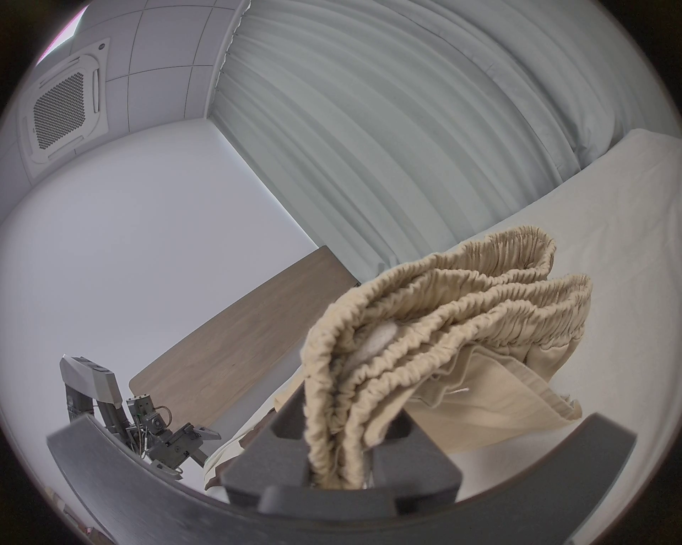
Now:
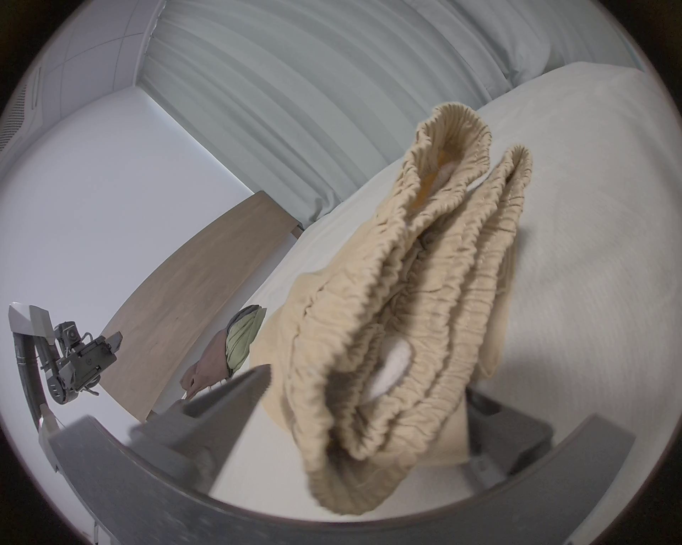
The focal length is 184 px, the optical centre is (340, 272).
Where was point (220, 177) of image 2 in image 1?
[286, 227]
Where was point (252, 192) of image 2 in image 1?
[316, 246]
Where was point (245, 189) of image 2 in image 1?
[310, 243]
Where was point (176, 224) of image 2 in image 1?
[241, 270]
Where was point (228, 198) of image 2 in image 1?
[292, 250]
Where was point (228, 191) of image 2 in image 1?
[292, 242]
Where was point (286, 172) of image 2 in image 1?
[352, 234]
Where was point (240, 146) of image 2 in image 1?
[309, 202]
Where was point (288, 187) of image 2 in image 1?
[352, 248]
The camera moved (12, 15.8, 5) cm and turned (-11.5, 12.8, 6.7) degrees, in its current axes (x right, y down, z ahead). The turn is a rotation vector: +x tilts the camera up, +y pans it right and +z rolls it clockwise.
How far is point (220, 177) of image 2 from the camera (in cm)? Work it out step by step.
Same point in image 1: (286, 227)
Lens distortion: too large to triangulate
Estimated depth ≈ 111.1 cm
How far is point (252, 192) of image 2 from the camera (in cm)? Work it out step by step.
Same point in image 1: (316, 246)
Lens distortion: too large to triangulate
Estimated depth ≈ 121.9 cm
